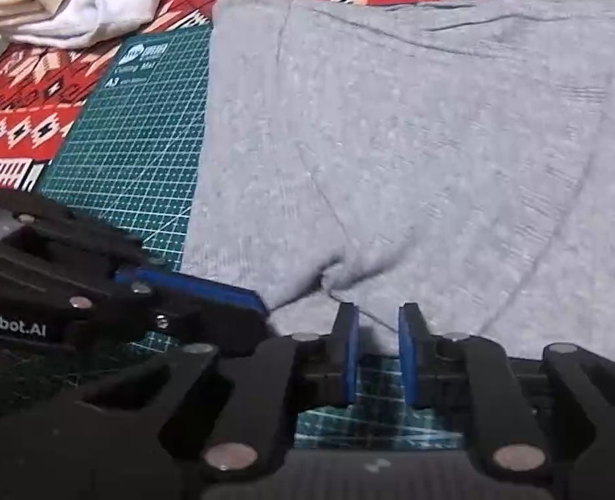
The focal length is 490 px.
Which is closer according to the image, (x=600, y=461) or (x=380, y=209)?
(x=600, y=461)

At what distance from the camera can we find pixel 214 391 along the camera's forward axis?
87 millimetres

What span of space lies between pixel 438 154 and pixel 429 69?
0.052 metres

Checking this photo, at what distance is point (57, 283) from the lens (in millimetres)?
148

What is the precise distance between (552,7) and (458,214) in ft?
0.446

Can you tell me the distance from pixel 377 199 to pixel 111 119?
8.51 inches

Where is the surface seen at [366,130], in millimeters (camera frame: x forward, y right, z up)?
(225, 27, 56)

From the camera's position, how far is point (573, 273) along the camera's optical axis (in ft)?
0.539

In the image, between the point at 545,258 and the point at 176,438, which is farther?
the point at 545,258

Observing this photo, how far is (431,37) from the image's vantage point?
0.235m

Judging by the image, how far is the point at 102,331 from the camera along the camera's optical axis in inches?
5.92

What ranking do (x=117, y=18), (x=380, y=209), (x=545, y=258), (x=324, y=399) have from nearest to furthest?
(x=324, y=399) → (x=545, y=258) → (x=380, y=209) → (x=117, y=18)

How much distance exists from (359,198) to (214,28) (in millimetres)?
177

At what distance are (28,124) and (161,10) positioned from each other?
156 mm

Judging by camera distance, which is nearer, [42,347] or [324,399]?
[324,399]

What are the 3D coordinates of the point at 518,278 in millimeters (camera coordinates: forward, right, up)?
(172, 78, -12)

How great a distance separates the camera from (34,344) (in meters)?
0.137

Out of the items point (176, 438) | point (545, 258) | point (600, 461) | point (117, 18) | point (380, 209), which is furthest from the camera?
point (117, 18)

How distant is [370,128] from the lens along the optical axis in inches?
8.83

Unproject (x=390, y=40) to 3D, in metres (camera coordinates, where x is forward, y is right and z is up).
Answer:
(0.244, 0.043, 0.112)

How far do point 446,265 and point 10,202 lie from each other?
20.0cm

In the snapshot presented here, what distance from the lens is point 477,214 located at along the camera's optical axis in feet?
0.619

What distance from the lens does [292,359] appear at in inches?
3.80
